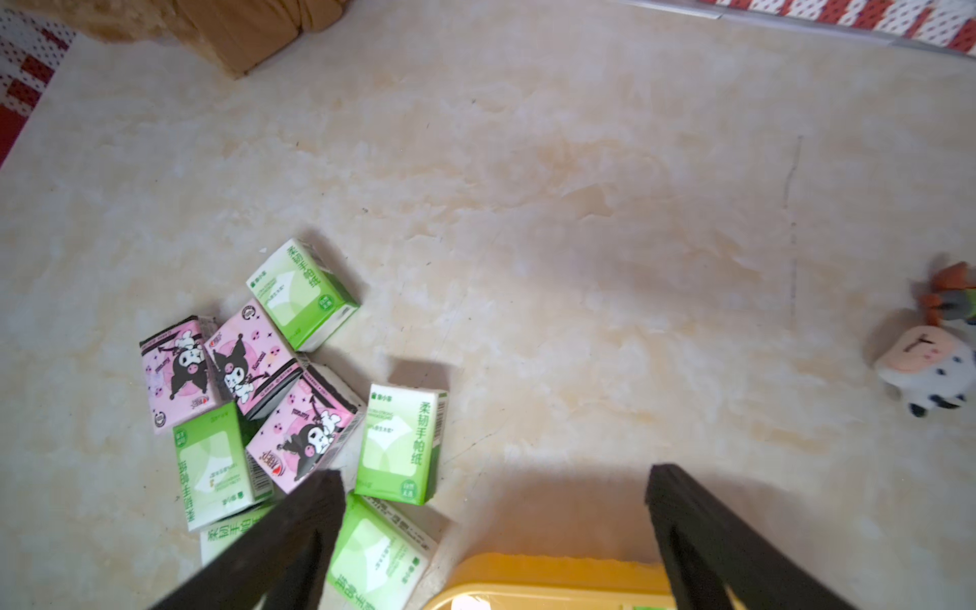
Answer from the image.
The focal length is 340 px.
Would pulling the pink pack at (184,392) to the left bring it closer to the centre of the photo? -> no
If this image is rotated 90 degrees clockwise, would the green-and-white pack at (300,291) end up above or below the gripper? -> above
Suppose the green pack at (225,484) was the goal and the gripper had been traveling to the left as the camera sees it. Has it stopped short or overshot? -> stopped short
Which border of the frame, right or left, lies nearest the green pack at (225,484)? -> left
